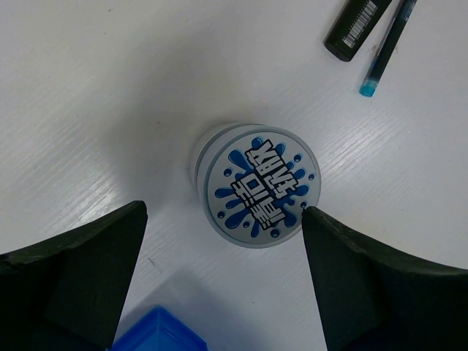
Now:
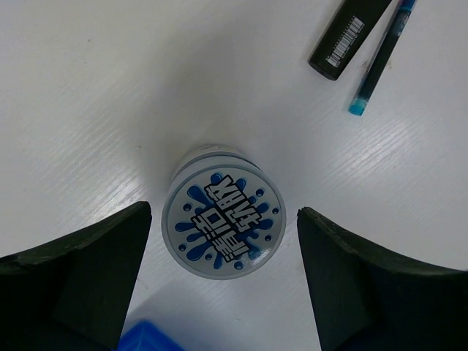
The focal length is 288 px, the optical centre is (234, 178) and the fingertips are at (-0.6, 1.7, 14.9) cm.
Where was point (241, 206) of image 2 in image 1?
[279, 172]
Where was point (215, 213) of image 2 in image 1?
[254, 178]
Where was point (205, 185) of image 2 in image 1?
[245, 149]
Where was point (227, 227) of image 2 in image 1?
[265, 193]
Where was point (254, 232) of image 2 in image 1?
[291, 199]
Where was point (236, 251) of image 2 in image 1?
[273, 219]
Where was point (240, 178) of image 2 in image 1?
[280, 143]
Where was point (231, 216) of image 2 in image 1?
[269, 182]
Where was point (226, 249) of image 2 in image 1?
[263, 216]
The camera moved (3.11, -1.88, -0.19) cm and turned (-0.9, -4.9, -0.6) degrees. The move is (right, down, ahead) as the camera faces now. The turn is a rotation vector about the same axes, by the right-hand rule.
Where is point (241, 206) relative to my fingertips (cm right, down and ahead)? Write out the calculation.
In image 1: (279, 172)
Lens distortion: small
Without the rotation = (279, 172) rotated by (0.9, 4.9, 0.6) degrees = (305, 168)
Parallax in x = 305 - 241 = 64 px
Pixels from centre = 305 - 234 = 71 px
Depth = (focal length * move right - pixels from centre * move ahead) / parallax = (288 * 3.11 - 71 * (-0.19)) / 64 = (895.68 - (-13.49)) / 64 = 909.17 / 64 = 14.2 cm
Right of the camera = (x - centre x) * depth / focal length = (241 - 234) * 14.2 / 288 = 0.3 cm
Down from the camera = (y - centre y) * depth / focal length = (206 - 178) * 14.2 / 288 = 1.4 cm
From the fingertips = (right, down, depth) - fingertips = (0.3, 1.4, 14.2) - (-0.6, 1.7, 14.9) = (0.9, -0.3, -0.7) cm
Between the fingers? yes
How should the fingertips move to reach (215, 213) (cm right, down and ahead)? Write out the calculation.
In image 1: (254, 178)
Lens distortion: small
Without the rotation = (254, 178) rotated by (0.9, 4.9, 0.6) degrees = (279, 174)
Parallax in x = 279 - 215 = 64 px
Pixels from centre = 279 - 234 = 45 px
Depth = (focal length * move right - pixels from centre * move ahead) / parallax = (288 * 3.11 - 45 * (-0.19)) / 64 = (895.68 - (-8.55)) / 64 = 904.23 / 64 = 14.1 cm
Right of the camera = (x - centre x) * depth / focal length = (215 - 234) * 14.1 / 288 = -0.9 cm
Down from the camera = (y - centre y) * depth / focal length = (213 - 178) * 14.1 / 288 = 1.7 cm
From the fingertips = (right, down, depth) - fingertips = (-0.9, 1.7, 14.1) - (-0.6, 1.7, 14.9) = (-0.3, 0.0, -0.8) cm
Between the fingers? yes
